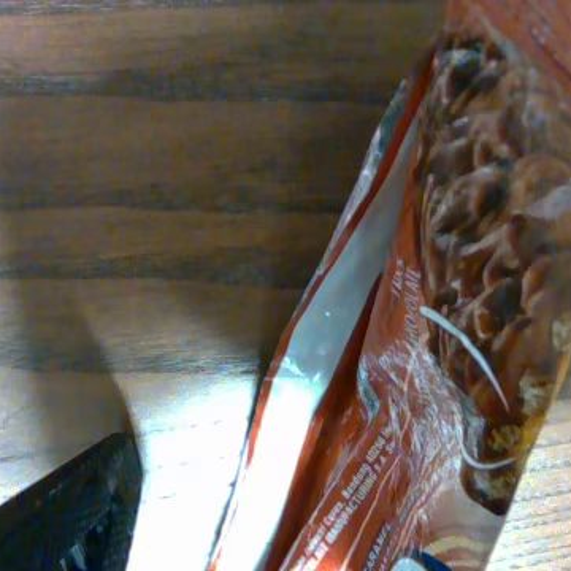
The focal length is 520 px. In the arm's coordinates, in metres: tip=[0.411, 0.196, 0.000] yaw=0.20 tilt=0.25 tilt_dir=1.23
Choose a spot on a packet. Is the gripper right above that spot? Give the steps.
Packet: pixel (521, 168)
Spot straight below the gripper: (347, 472)
Offset right in the image: about 0.020 m
Offset up in the image: about 0.055 m
Image right, in the arm's axes = (cos(yaw), sin(yaw)) = (cos(0.20), sin(0.20)) = (0.980, 0.199)
Image up, in the arm's axes = (-sin(yaw), cos(yaw)) = (-0.199, 0.980)
Move = offset right * image right + offset up * image up = 0.020 * (0.980, 0.199) + 0.055 * (-0.199, 0.980) = (0.009, 0.058) m
Goal = tip + move = (0.411, 0.196) + (0.009, 0.058) = (0.420, 0.254) m
Distance to move = sqrt(0.009^2 + 0.058^2) = 0.059 m
Lined up (within 0.02 m)? 0.059 >= 0.02, so no
